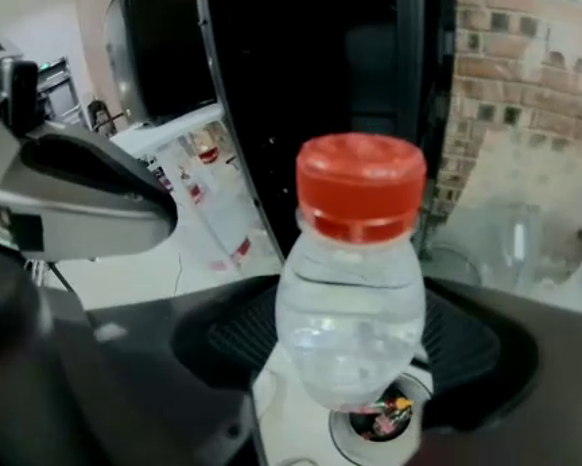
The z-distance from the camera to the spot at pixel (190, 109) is 66.0 centimetres.
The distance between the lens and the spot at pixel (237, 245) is 86.7 centimetres.
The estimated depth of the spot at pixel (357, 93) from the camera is 44.3 centimetres.
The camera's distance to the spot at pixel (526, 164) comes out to 31.2 centimetres.
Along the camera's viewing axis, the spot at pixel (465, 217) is 51.1 centimetres out.
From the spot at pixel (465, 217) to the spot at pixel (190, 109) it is 104.9 centimetres.
